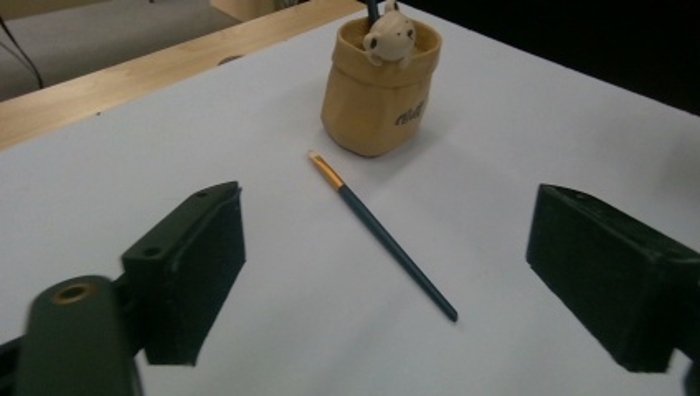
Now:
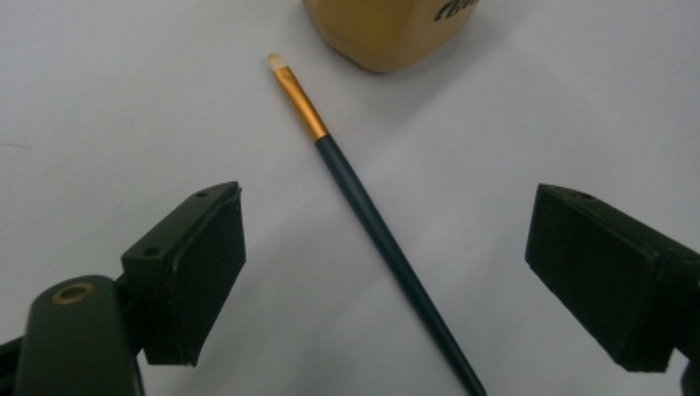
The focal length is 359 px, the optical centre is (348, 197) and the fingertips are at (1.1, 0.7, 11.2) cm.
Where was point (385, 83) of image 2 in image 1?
[374, 162]
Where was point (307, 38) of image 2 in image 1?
[328, 144]
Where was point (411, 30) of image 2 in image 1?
[384, 129]
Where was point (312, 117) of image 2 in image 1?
[334, 177]
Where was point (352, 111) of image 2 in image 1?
[357, 176]
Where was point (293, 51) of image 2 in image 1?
[320, 150]
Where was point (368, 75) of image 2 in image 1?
[364, 158]
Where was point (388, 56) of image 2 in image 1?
[373, 144]
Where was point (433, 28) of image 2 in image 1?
[396, 130]
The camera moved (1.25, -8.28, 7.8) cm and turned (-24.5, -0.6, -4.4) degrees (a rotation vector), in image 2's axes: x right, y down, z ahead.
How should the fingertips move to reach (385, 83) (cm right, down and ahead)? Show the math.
Match in image 1: (374, 162)
Lens distortion: small
Corrected for the turn = (374, 162) rotated by (24.5, 0.6, 4.4) degrees = (392, -8)
Parallax in y = -8 - 83 = -91 px
Pixels from centre = -8 - 197 = -205 px
Depth = (focal length * move down - pixels from centre * move ahead) / parallax = (359 * (-8.28) - (-205) * 7.8) / (-91) = (-2972.52 - (-1599)) / (-91) = -1373.52 / (-91) = 15.1 cm
Right of the camera = (x - centre x) * depth / focal length = (385 - 348) * 15.1 / 359 = 1.6 cm
Down from the camera = (y - centre y) * depth / focal length = (83 - 197) * 15.1 / 359 = -4.8 cm
Offset = (right, down, depth) - fingertips = (1.6, -4.8, 15.1) - (1.1, 0.7, 11.2) = (0.5, -5.5, 3.9) cm
Between the fingers? no
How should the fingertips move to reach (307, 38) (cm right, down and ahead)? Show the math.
Match in image 1: (328, 144)
Lens distortion: small
Corrected for the turn = (328, 144) rotated by (24.5, 0.6, 4.4) degrees = (340, -37)
Parallax in y = -37 - 38 = -75 px
Pixels from centre = -37 - 197 = -234 px
Depth = (focal length * move down - pixels from centre * move ahead) / parallax = (359 * (-8.28) - (-234) * 7.8) / (-75) = (-2972.52 - (-1825.2)) / (-75) = -1147.32 / (-75) = 15.3 cm
Right of the camera = (x - centre x) * depth / focal length = (307 - 348) * 15.3 / 359 = -1.7 cm
Down from the camera = (y - centre y) * depth / focal length = (38 - 197) * 15.3 / 359 = -6.8 cm
Offset = (right, down, depth) - fingertips = (-1.7, -6.8, 15.3) - (1.1, 0.7, 11.2) = (-2.8, -7.5, 4.1) cm
Between the fingers? no
